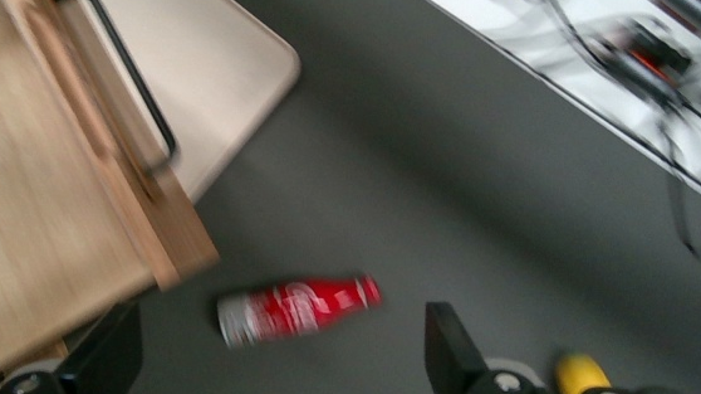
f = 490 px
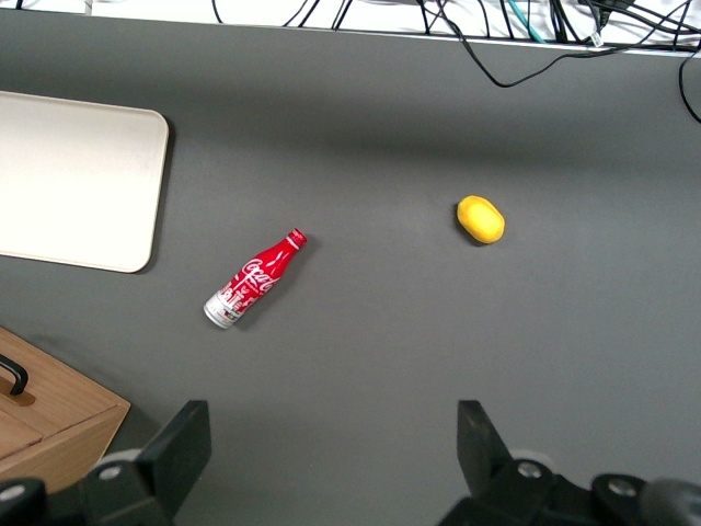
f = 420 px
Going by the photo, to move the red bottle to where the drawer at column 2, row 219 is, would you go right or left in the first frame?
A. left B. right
A. left
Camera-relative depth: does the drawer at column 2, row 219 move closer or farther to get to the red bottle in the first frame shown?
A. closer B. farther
B. farther
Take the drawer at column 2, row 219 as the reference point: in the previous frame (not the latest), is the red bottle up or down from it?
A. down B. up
A. down
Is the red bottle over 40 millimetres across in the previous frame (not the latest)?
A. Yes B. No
A. Yes
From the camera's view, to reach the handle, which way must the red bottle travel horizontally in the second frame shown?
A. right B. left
B. left
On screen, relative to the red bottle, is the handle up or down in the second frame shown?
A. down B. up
A. down
